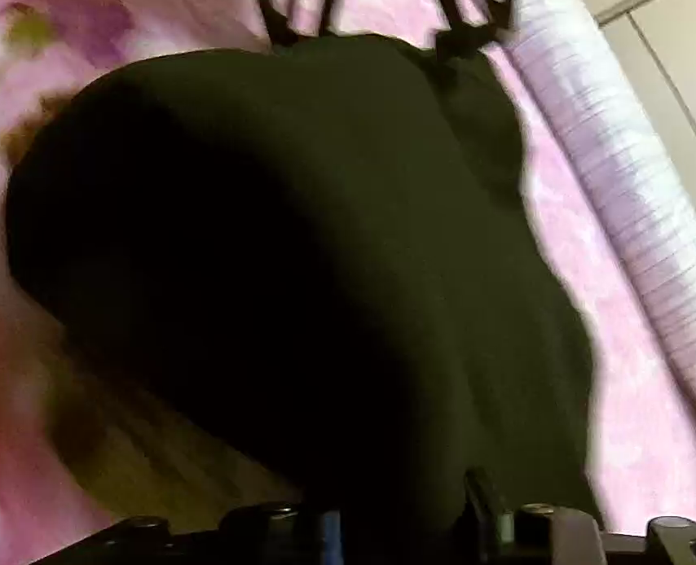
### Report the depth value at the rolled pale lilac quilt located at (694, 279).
Around 76.4cm.

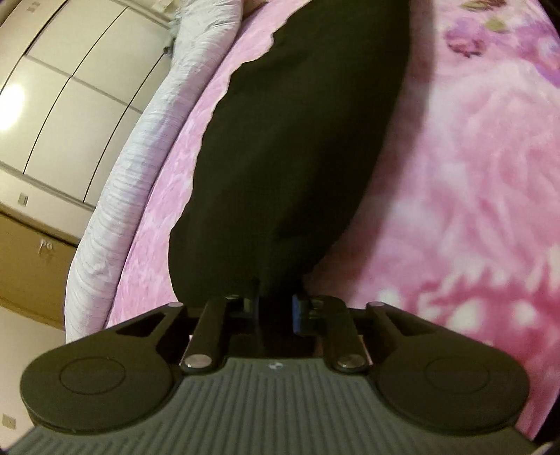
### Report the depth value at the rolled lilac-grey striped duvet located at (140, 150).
Around 64.9cm.

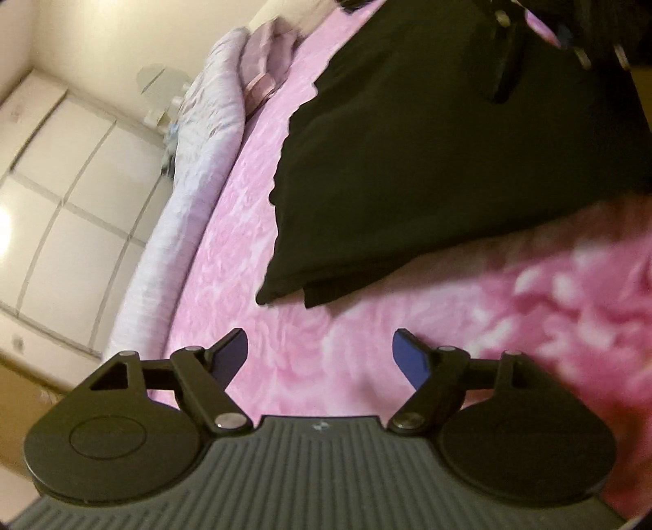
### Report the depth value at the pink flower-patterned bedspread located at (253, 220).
Around 48.8cm.

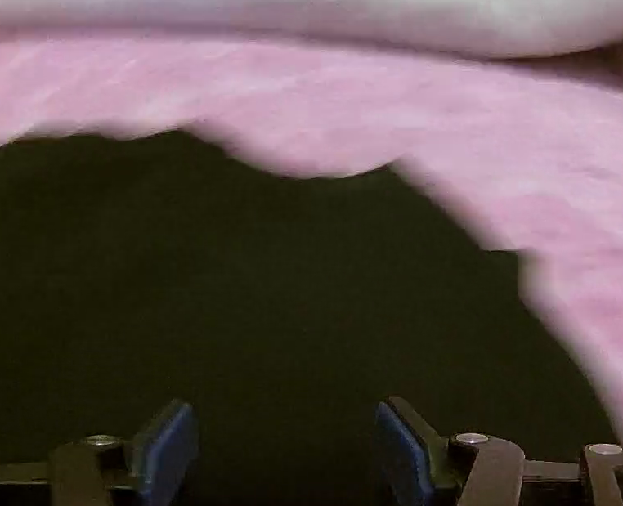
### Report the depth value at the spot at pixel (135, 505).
Around 8.6cm.

